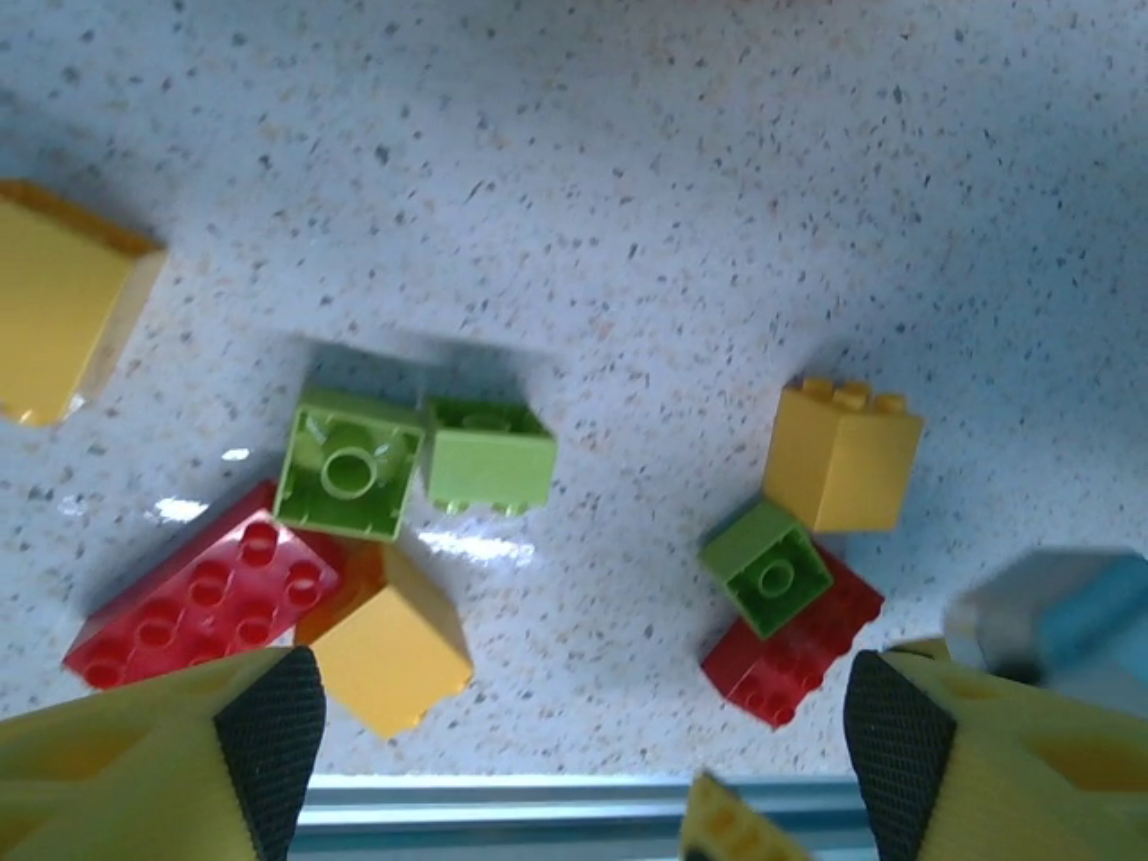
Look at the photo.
Q: If you measured both the yellow brick at pixel (x=843, y=447) and the small green lego at pixel (x=492, y=456), which would turn out narrower?
A: The small green lego.
Q: In terms of the image's left and right, which way does the yellow brick at pixel (x=843, y=447) go to reach the small green lego at pixel (x=492, y=456)?
A: Left.
